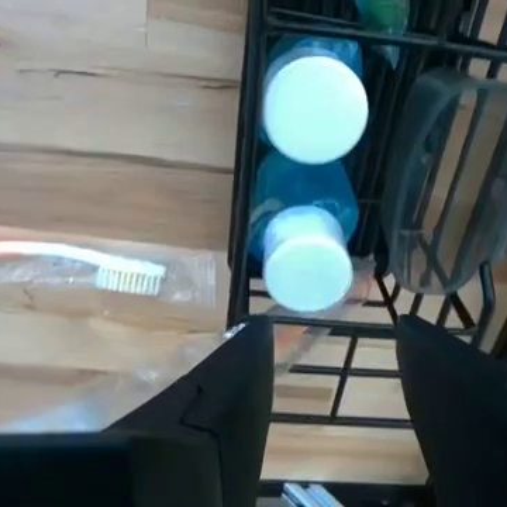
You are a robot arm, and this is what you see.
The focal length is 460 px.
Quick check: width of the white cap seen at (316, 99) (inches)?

0.8 inches

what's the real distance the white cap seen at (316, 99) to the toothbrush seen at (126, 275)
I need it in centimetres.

16.7 centimetres

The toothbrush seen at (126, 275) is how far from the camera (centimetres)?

22.6 centimetres

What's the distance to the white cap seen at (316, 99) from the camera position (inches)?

3.6 inches

